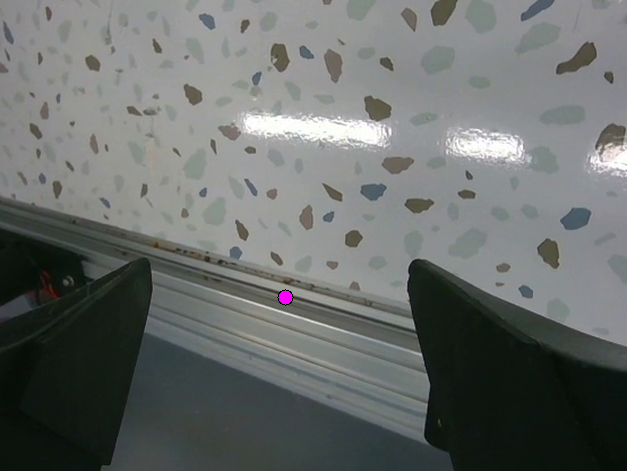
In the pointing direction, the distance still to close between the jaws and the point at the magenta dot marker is 4.4 inches.
